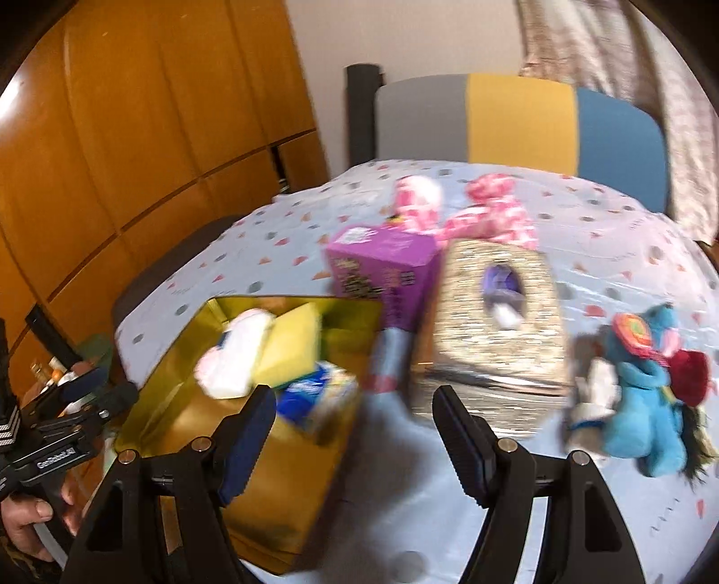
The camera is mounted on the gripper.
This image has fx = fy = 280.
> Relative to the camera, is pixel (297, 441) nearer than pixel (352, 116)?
yep
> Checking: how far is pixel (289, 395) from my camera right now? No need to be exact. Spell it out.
twenty-six centimetres
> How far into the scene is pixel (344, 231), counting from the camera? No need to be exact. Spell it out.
thirty-two centimetres
